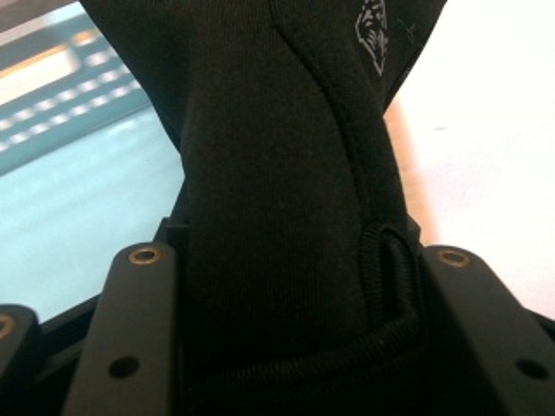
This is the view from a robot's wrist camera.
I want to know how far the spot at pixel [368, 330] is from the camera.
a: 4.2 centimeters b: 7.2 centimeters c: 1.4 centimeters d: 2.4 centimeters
b
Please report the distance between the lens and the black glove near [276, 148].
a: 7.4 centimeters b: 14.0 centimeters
a
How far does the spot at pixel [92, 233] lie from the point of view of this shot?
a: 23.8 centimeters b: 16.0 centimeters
a
